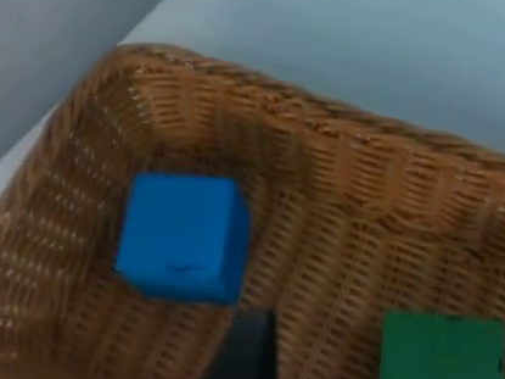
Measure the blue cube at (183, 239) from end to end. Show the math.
Actual size ≈ 6.6 cm
Opposite edges: (175, 300), (192, 175)
Apparent size = √((192 − 175)² + (300 − 175)²) = 126 px
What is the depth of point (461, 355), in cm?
30.9
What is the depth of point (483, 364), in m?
0.306
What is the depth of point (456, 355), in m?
0.309
